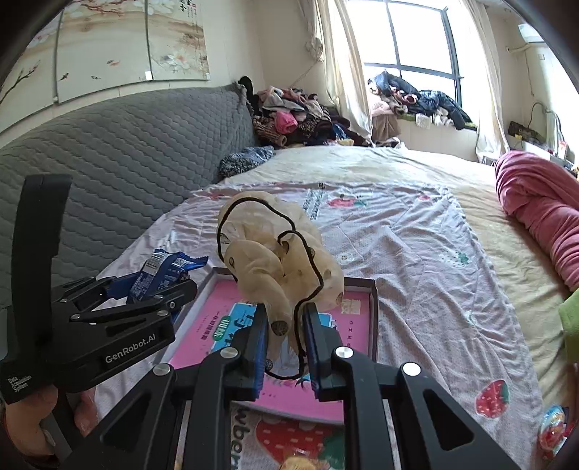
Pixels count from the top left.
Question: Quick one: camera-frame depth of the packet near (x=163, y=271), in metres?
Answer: 0.166 metres

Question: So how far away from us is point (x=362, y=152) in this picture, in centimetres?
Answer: 117.1 centimetres

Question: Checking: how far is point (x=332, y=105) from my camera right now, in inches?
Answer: 75.4 inches

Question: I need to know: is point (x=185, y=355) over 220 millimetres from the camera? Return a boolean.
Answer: true

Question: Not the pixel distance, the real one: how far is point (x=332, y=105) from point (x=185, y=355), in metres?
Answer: 2.436 metres

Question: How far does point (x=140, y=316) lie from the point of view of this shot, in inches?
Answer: 4.0 inches

